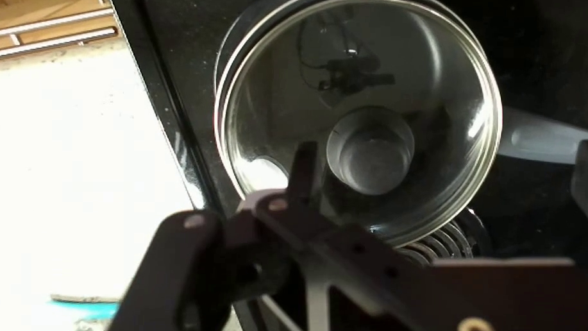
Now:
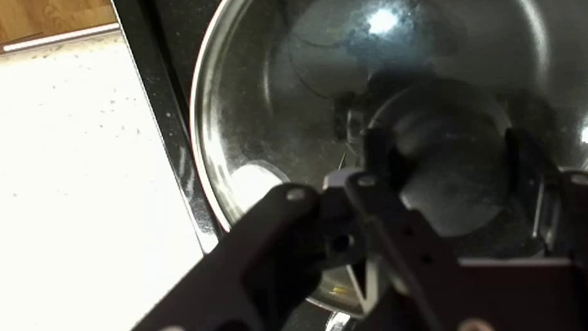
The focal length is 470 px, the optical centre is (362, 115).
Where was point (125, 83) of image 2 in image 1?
[121, 80]
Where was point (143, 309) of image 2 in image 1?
[138, 252]
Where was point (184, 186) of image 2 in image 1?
[179, 160]
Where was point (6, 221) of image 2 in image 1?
[22, 190]
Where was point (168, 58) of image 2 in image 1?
[165, 69]
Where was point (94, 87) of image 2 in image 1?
[96, 84]
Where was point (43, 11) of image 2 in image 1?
out of view
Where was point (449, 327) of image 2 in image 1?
on the gripper
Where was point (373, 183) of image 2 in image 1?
on the gripper
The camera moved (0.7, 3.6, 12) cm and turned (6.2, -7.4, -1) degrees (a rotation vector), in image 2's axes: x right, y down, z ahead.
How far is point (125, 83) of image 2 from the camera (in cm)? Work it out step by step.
Match in image 1: (121, 80)
Lens distortion: small
Without the rotation = (121, 80) rotated by (-6.2, 7.4, 1) degrees = (194, 128)
Disparity in x = 194 - 125 = 69 px
Pixels from centre = 194 - 362 = -168 px
Depth = (focal length * move right - pixels from centre * move ahead) / disparity = (470 * 0.7 - (-168) * 12) / 69 = (329 - (-2016)) / 69 = 2345 / 69 = 34.0 cm
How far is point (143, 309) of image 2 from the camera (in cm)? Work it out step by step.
Match in image 1: (138, 252)
Lens distortion: small
Without the rotation = (138, 252) rotated by (-6.2, 7.4, 1) degrees = (199, 297)
Disparity in x = 199 - 143 = 56 px
Pixels from centre = 199 - 362 = -163 px
Depth = (focal length * move right - pixels from centre * move ahead) / disparity = (470 * 0.7 - (-163) * 12) / 56 = (329 - (-1956)) / 56 = 2285 / 56 = 40.8 cm
